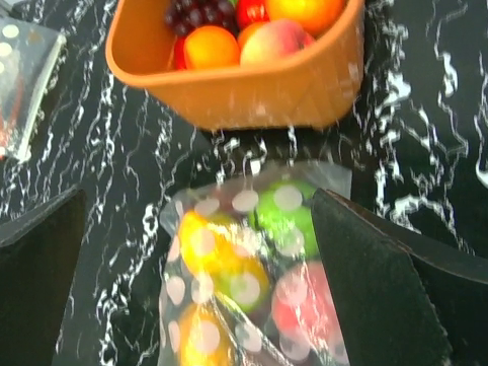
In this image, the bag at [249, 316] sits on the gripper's right.
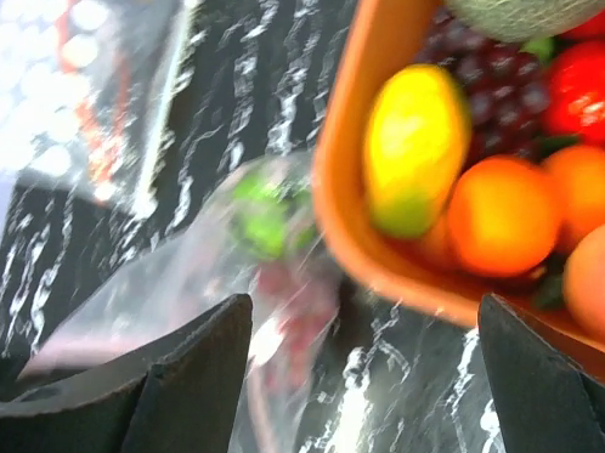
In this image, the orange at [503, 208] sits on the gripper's right.
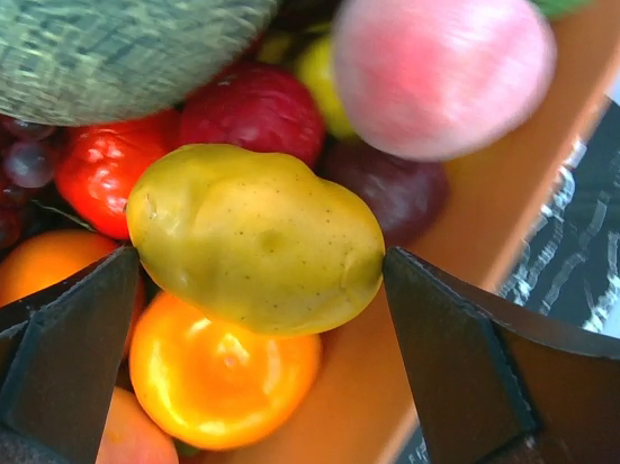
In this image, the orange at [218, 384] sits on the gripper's left.
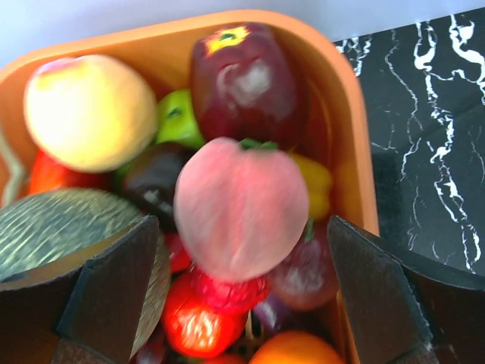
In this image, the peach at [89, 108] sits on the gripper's left.
